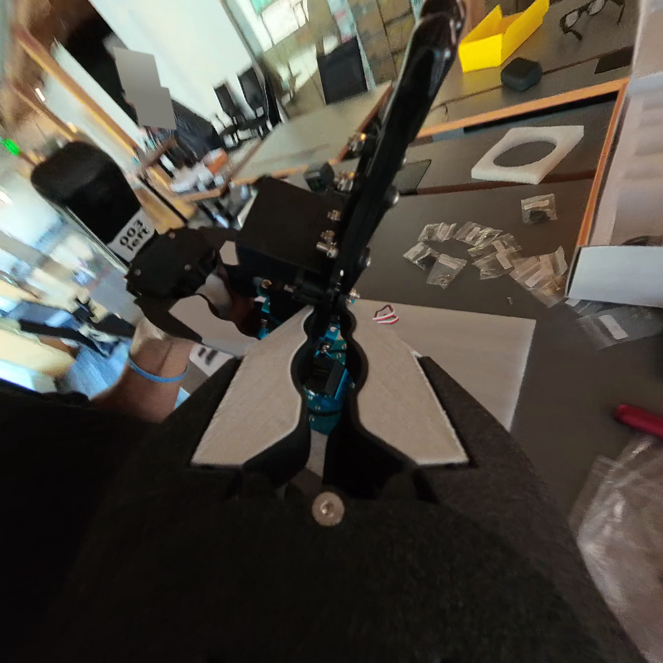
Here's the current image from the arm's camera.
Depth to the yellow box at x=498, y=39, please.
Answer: approximately 1114 millimeters
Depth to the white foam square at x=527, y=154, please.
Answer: approximately 491 millimeters
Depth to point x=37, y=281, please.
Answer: approximately 4097 millimeters
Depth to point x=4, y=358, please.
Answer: approximately 3480 millimeters
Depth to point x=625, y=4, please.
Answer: approximately 983 millimeters
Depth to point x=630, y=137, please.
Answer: approximately 333 millimeters
